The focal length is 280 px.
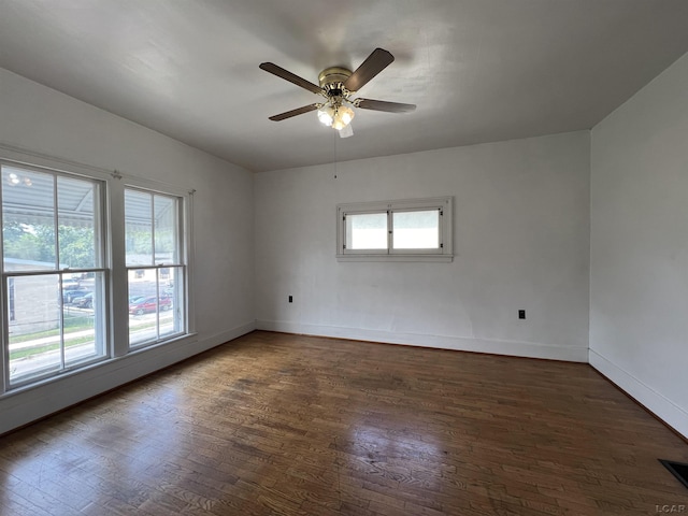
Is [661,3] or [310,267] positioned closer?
[661,3]

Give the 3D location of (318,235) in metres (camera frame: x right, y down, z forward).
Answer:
(-0.39, -0.34, 4.32)

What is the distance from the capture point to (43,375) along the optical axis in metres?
2.24

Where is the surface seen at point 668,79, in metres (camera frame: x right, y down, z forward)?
(2.37, -1.31, 2.04)

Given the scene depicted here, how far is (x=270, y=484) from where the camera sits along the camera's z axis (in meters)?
1.57

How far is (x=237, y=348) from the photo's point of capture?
3795 mm

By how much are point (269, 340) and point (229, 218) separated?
1902 mm

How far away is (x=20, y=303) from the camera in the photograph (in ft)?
7.00

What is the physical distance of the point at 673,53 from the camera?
1.86 metres

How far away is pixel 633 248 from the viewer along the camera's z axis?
244cm

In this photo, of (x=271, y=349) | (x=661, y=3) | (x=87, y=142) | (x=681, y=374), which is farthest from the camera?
(x=271, y=349)

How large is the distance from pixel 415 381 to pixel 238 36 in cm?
315

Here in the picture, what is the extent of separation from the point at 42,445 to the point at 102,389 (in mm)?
705

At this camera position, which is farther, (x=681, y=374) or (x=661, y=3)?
(x=681, y=374)

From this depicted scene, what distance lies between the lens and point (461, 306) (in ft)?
11.9

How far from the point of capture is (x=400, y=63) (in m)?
1.96

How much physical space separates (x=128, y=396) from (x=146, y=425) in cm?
65

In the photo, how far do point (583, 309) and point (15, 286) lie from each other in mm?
5330

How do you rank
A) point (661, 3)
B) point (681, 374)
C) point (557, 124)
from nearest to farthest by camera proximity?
1. point (661, 3)
2. point (681, 374)
3. point (557, 124)

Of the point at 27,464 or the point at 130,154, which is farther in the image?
the point at 130,154

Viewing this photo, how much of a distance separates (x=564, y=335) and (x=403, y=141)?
2979mm

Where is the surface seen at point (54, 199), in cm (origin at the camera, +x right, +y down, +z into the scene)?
(-240, -48, 231)

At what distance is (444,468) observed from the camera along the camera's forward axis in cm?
167
